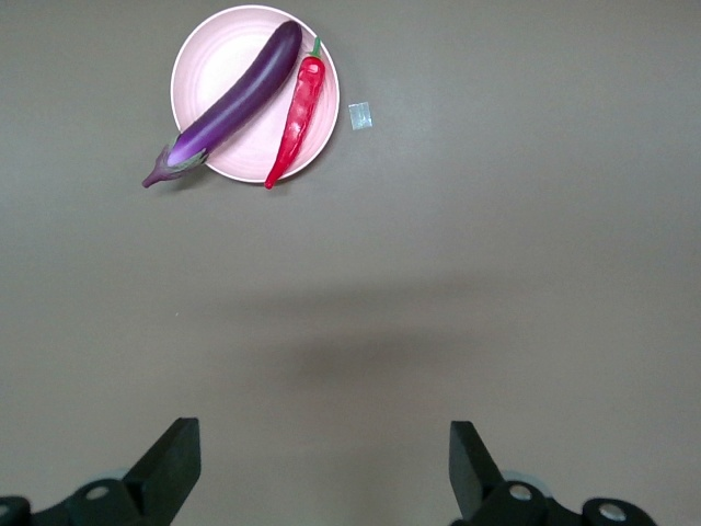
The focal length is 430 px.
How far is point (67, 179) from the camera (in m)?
0.536
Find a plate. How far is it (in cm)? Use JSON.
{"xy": [220, 49], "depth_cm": 50.3}
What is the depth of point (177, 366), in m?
0.573
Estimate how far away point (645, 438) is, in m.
0.573
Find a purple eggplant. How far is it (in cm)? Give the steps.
Position in the image: (268, 71)
Opposite edges: (163, 180), (301, 35)
Size in pixels = sqrt((301 - 163)^2 + (180 - 35)^2) = 200 px
True size: about 22.4 cm
Depth = focal length * true size / size in pixels = 430 * 22.4 / 200 = 48.2 cm
